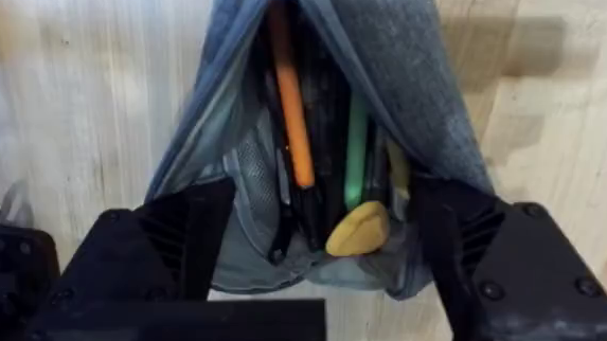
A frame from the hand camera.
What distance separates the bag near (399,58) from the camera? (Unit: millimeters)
The depth of the bag near (399,58) is 171 millimetres.
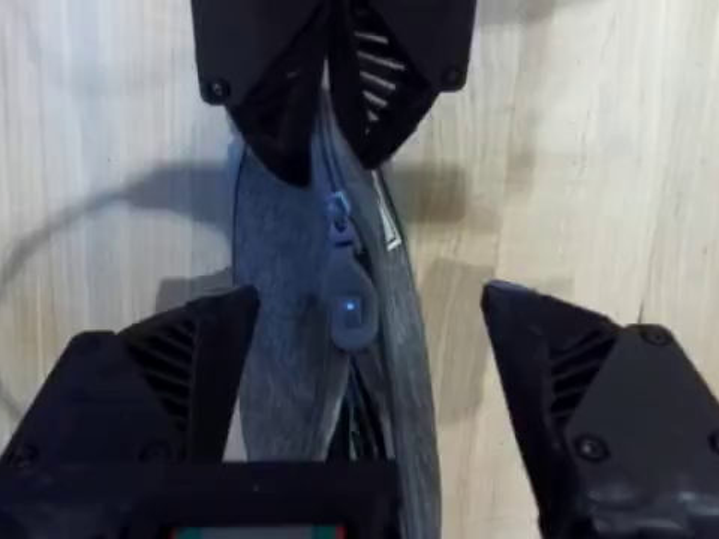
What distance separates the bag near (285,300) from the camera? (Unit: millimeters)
The depth of the bag near (285,300) is 244 millimetres.
